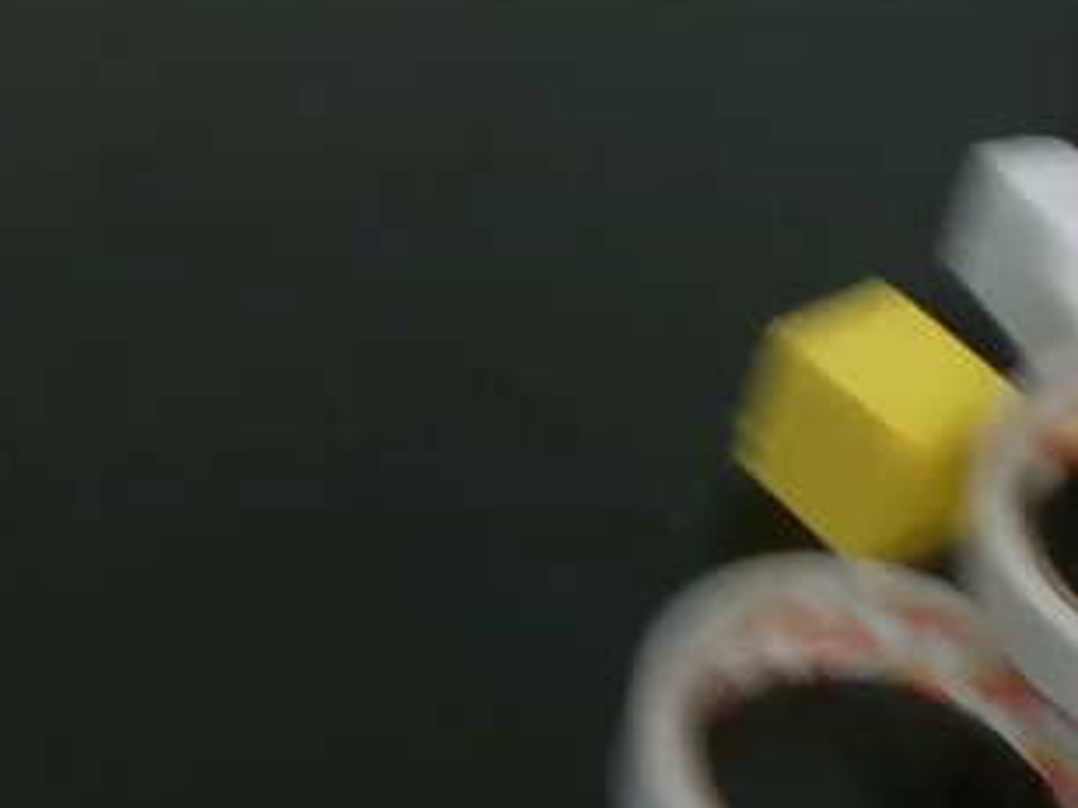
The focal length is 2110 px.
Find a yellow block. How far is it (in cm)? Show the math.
Pixel: (873, 404)
Opposite edges: (822, 541), (909, 301)
Size in pixels = sqrt((909 - 822)**2 + (541 - 301)**2) = 255 px
Physical size ~ 5.3 cm
Distance = focal length * physical size / size in pixels = 2110 * 5.3 / 255 = 43.9 cm
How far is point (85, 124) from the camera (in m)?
0.48
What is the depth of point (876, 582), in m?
0.40
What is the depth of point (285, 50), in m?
0.53
